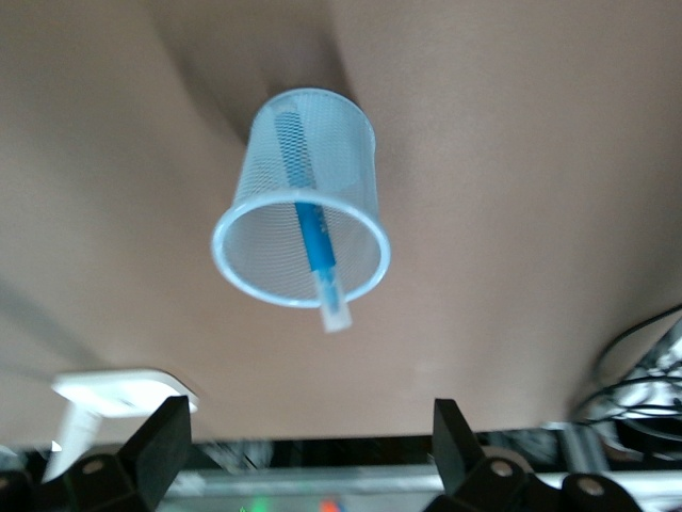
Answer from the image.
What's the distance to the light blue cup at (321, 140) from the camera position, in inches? 8.2 inches
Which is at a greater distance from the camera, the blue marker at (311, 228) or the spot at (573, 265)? the spot at (573, 265)
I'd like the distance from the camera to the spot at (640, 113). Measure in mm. 253 millimetres
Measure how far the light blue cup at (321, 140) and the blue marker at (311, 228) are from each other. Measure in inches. 1.9 inches
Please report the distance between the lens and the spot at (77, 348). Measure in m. 0.495 metres
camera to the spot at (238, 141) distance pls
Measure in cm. 26.7 centimetres
